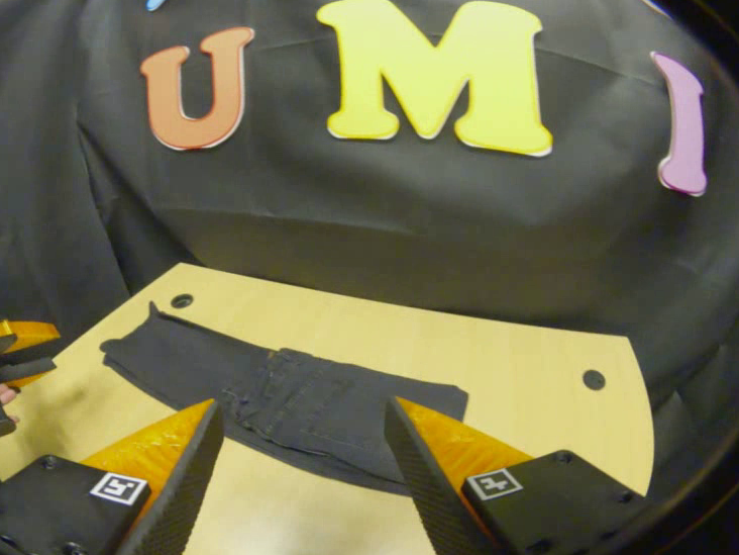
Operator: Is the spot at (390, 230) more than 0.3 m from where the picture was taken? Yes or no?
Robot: Yes.
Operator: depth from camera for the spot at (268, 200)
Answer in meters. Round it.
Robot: The camera is 0.57 m from the spot at (268, 200).
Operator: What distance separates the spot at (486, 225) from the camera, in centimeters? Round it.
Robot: Maybe 50 cm.
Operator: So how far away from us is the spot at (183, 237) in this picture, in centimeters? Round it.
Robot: Roughly 68 cm.
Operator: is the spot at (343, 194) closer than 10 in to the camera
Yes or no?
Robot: No.
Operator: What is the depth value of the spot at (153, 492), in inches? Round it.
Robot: It's about 2 in away.
